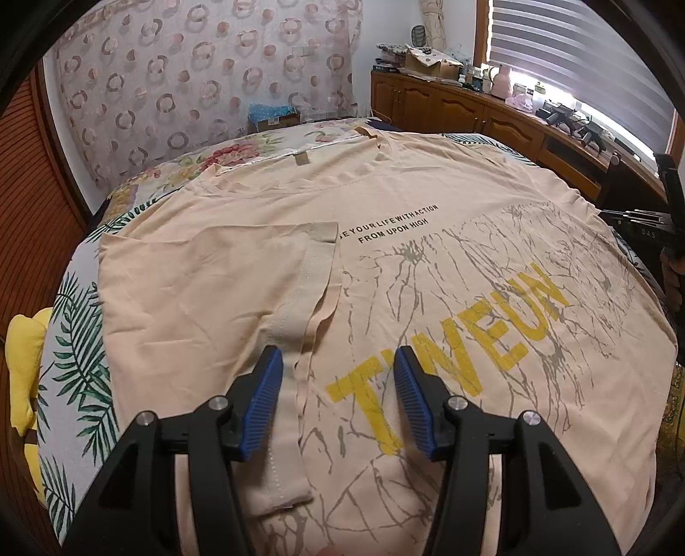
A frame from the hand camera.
Is the camera more than 2 in away from the point at (x=522, y=351)? Answer in JSON. -> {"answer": true}
Could you tell me how far apart the point at (x=254, y=256) and the point at (x=229, y=218) really are (inches)? Answer in JSON. -> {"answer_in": 2.3}
Depth of the point at (x=195, y=301) from the viewer (inches)? Answer in JSON. -> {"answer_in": 5.8}
Given the point at (x=280, y=67) and the point at (x=289, y=341), return the one farther from the camera. Answer in JSON. -> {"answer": "point at (x=280, y=67)"}
